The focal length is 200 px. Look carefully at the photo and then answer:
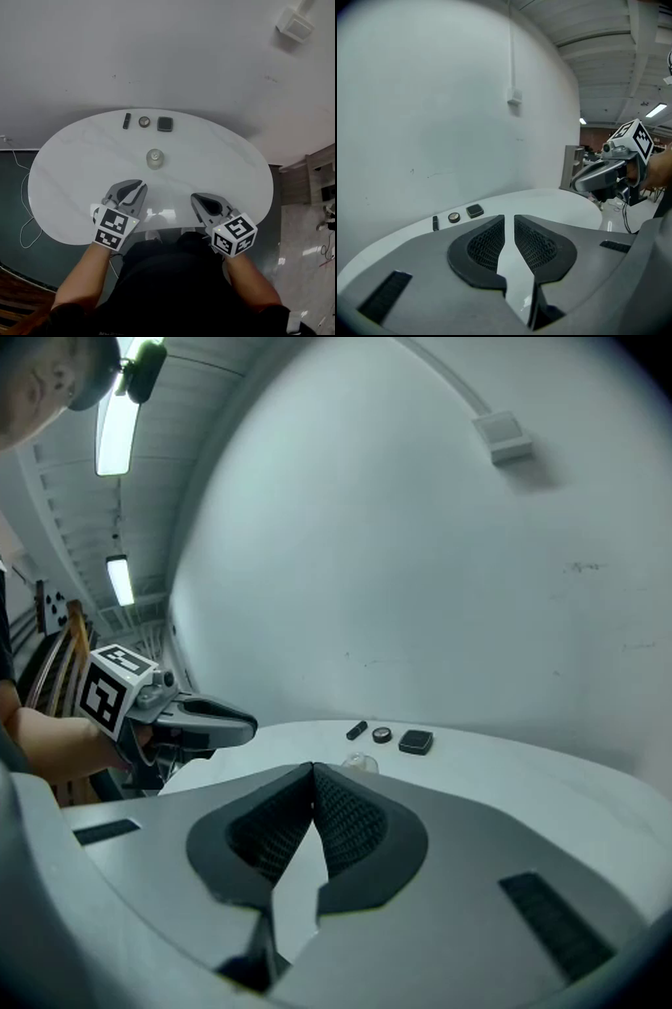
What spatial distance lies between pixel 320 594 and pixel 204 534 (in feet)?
3.571

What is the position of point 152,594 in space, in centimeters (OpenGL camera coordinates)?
(-268.9, 117.2, -212.5)

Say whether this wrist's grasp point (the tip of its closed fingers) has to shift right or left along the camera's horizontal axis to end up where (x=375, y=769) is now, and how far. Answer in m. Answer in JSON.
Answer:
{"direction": "right", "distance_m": 0.086}

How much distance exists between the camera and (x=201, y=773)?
19.75 inches

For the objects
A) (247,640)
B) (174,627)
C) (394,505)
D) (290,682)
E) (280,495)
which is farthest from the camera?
(174,627)

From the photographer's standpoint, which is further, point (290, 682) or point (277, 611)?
point (290, 682)

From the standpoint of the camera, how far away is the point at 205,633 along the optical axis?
4.582 ft

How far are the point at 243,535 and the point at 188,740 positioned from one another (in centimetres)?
91.8

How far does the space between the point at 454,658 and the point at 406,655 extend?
116 millimetres

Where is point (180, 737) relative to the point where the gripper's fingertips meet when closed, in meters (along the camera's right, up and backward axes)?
(-0.134, -0.013, -0.050)

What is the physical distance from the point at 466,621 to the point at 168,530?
2559 millimetres

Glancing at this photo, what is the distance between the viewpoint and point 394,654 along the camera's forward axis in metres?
0.503

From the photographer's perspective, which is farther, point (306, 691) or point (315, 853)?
point (306, 691)

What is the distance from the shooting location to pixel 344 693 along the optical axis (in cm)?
65.6

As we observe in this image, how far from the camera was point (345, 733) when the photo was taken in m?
0.586

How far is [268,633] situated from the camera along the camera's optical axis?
0.820 meters

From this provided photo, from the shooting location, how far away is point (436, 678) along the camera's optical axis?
1.486 feet

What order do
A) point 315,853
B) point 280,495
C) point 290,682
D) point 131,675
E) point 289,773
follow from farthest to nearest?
point 290,682
point 280,495
point 315,853
point 131,675
point 289,773

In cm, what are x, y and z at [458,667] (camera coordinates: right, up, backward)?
(27.5, 1.3, -41.2)

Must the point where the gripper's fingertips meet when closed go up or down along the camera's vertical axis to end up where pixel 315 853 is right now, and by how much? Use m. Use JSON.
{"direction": "down", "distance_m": 0.227}

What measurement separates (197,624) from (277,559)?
133.3 centimetres

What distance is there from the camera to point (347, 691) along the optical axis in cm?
64.8

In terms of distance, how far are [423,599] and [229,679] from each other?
137.6cm

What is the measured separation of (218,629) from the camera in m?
1.181

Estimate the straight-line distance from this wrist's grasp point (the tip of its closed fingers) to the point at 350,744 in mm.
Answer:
445

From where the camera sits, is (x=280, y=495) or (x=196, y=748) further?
(x=280, y=495)

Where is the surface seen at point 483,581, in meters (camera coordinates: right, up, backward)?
(0.291, 0.175, -0.324)
